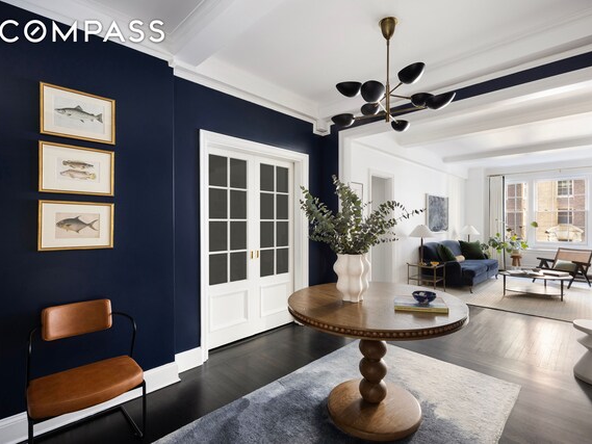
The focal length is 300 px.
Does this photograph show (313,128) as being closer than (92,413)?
No

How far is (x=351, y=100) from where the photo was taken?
12.5 feet

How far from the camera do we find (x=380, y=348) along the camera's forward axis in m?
2.03

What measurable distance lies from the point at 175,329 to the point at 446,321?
234 cm

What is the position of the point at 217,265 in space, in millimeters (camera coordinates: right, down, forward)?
(-846, 477, 3345)

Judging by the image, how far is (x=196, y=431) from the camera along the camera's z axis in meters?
2.01

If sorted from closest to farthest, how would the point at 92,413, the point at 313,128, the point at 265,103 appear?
1. the point at 92,413
2. the point at 265,103
3. the point at 313,128

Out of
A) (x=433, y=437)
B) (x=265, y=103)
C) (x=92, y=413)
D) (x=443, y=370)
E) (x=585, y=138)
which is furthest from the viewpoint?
(x=585, y=138)

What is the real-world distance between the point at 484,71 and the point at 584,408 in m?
2.89

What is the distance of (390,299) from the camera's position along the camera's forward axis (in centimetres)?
208

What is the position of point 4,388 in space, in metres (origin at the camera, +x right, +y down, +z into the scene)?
(-1.82, 1.04, 1.99)

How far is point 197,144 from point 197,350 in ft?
6.63

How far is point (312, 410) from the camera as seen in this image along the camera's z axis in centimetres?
216

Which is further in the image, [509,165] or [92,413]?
[509,165]

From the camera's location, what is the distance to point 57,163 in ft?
7.11

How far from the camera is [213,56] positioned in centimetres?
300

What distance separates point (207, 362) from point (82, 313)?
1.30 m

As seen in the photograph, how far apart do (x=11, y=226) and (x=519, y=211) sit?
10328 millimetres

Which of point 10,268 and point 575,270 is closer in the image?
point 10,268

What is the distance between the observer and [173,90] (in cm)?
275

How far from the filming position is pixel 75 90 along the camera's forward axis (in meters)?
2.23

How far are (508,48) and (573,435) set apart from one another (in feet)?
9.81

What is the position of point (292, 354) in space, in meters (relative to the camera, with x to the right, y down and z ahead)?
(-0.03, 1.37, 3.14)
